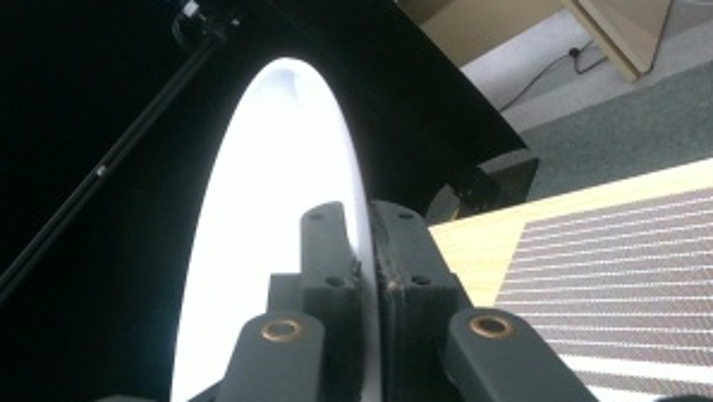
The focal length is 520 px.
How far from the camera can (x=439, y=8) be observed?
176.3 cm

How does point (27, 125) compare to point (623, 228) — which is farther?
point (27, 125)

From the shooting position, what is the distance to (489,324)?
7.3 centimetres

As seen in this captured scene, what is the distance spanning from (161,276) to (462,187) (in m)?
1.00

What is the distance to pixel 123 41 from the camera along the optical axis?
131.8cm

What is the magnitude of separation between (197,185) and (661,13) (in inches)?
61.59

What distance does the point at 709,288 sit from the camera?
371 mm

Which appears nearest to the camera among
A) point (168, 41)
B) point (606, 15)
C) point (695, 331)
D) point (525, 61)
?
point (695, 331)

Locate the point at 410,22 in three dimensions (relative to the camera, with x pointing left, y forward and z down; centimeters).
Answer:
(-14.1, 142.3, -48.0)

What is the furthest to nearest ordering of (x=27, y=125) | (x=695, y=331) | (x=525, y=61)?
(x=525, y=61) → (x=27, y=125) → (x=695, y=331)

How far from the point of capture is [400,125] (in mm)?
1628

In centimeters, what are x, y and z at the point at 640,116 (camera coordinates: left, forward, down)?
(-80.1, 155.6, -24.1)

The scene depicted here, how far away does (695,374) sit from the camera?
0.34 meters

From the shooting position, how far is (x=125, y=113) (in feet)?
4.24

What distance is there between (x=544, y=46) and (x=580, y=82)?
47.0 centimetres

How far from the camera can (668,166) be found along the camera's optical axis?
53.08 inches

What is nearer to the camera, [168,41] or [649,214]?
[649,214]

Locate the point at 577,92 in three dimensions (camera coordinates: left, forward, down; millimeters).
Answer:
(-766, 1894, -380)

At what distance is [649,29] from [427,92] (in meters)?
0.76

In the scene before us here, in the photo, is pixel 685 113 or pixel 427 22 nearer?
pixel 685 113

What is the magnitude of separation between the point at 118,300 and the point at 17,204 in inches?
12.53

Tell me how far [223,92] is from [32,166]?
532 millimetres

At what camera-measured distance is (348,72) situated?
1566mm
